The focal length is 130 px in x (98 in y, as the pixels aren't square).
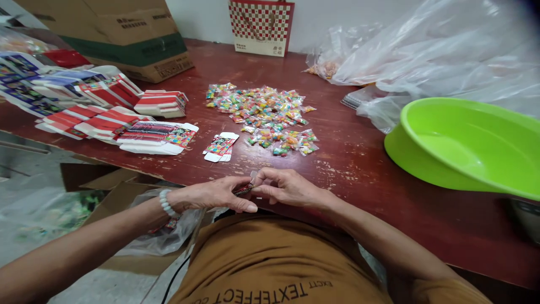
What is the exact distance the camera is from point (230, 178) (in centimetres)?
24.3

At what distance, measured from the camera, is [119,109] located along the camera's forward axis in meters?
0.407

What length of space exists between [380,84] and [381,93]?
147mm

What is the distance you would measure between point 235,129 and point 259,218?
346 mm

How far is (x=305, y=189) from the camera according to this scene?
0.214 meters

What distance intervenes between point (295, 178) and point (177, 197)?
18.2 cm

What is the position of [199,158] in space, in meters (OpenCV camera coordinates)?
(-0.198, 0.032, 0.378)

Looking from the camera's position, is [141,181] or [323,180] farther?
[141,181]

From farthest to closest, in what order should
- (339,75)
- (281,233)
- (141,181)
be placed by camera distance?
(141,181)
(339,75)
(281,233)

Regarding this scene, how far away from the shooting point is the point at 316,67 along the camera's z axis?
69.4 centimetres

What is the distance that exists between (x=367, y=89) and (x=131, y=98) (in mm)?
901

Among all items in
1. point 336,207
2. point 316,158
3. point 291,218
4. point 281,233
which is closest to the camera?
point 336,207

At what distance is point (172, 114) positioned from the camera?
1.491 ft

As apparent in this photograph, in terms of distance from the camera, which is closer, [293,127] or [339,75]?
[293,127]

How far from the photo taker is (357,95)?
0.536 metres

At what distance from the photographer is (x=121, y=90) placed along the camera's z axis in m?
0.419

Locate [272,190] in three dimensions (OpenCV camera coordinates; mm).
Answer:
(6, 90, 230)

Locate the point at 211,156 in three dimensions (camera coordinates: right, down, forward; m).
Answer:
(-0.162, 0.024, 0.376)

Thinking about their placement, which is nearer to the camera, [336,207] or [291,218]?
[336,207]

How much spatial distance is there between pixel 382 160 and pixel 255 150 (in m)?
0.381

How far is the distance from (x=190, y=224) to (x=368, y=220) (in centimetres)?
75.5

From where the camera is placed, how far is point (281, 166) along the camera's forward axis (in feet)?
1.225

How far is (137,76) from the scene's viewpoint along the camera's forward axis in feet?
1.896
